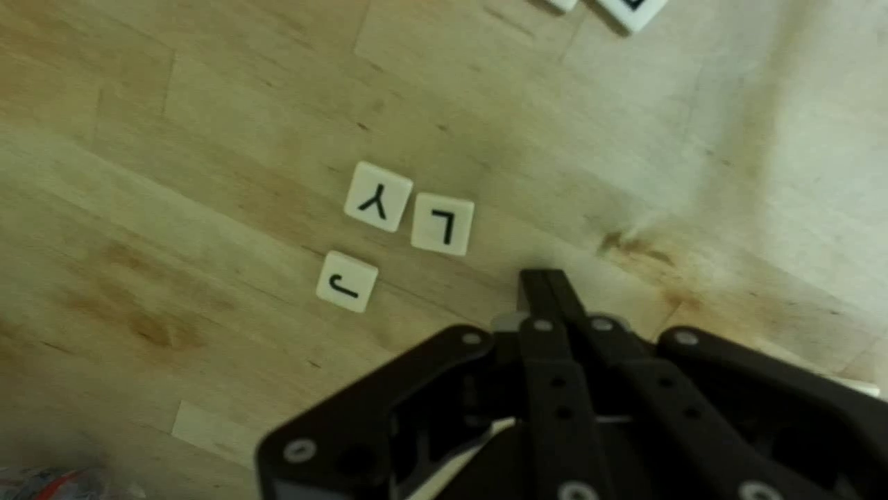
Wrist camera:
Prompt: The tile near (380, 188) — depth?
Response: Roughly 16.4 centimetres.

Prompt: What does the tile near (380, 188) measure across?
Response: Roughly 1.9 centimetres.

